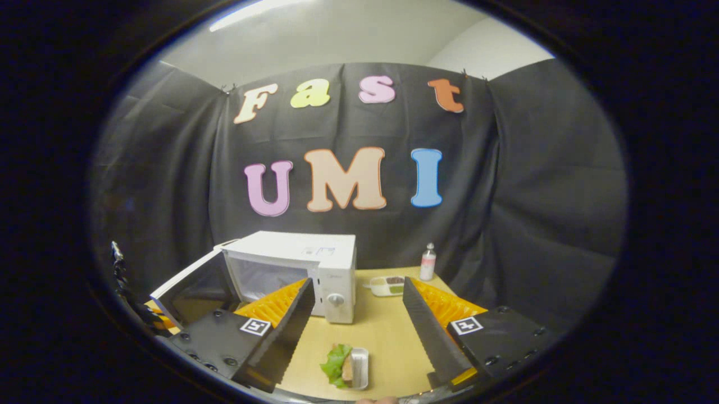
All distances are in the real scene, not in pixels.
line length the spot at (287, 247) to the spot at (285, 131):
67 cm
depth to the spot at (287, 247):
54 cm
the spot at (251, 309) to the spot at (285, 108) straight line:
105 cm
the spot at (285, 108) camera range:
79 cm
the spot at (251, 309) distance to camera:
8 cm
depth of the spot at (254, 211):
85 cm
